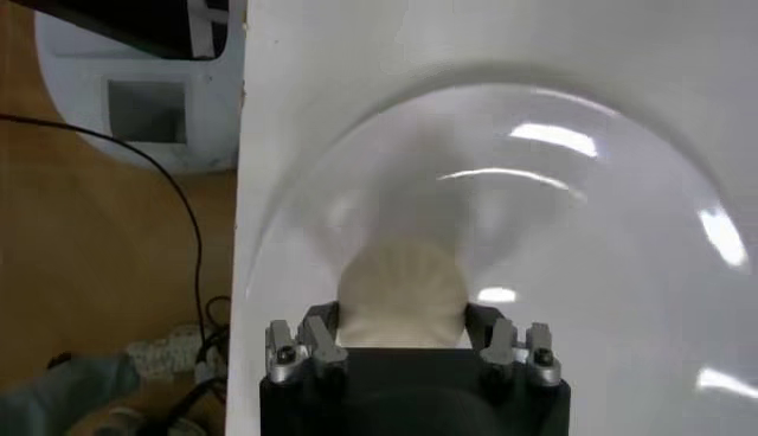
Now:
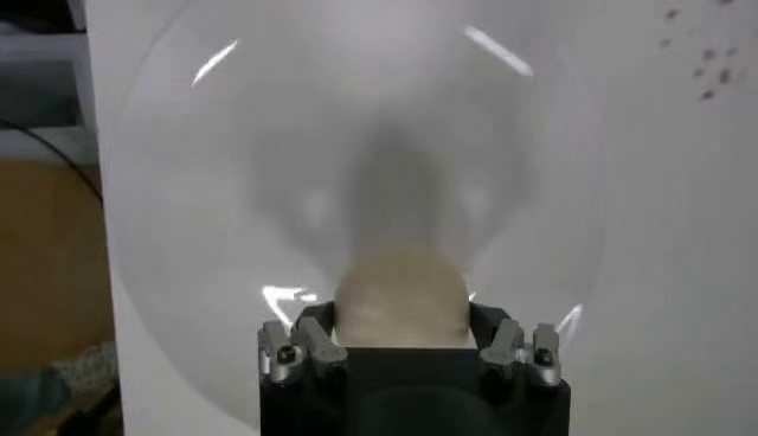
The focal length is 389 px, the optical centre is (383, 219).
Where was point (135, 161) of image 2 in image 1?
[271, 269]
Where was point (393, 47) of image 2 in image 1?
[536, 181]
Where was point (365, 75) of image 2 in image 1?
[502, 205]
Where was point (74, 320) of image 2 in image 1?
[148, 310]
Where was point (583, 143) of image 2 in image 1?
[733, 307]
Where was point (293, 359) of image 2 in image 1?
on the gripper
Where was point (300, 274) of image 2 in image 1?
hidden
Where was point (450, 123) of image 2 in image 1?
[584, 264]
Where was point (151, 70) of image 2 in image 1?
[299, 188]
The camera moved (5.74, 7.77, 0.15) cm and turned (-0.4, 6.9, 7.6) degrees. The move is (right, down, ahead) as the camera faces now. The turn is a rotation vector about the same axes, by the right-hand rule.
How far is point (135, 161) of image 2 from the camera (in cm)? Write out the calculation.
Same point in image 1: (271, 269)
Lens distortion: small
With the camera's turn undone = (271, 269) rotated by (0.4, -6.9, -7.6) degrees = (226, 286)
Disparity in y = 286 - 161 = 125 px
Pixels from centre = 286 - 219 = 67 px
Depth = (focal length * move down - pixels from centre * move ahead) / disparity = (389 * 7.77 - 67 * 0.15) / 125 = (3022.53 - 10.05) / 125 = 3012.48 / 125 = 24.1 cm
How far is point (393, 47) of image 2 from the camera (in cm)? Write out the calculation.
Same point in image 1: (536, 181)
Lens distortion: small
With the camera's turn undone = (536, 181) rotated by (0.4, -6.9, -7.6) degrees = (478, 164)
Disparity in y = 164 - 47 = 117 px
Pixels from centre = 164 - 219 = -55 px
Depth = (focal length * move down - pixels from centre * move ahead) / disparity = (389 * 7.77 - (-55) * 0.15) / 117 = (3022.53 - (-8.25)) / 117 = 3030.78 / 117 = 25.9 cm
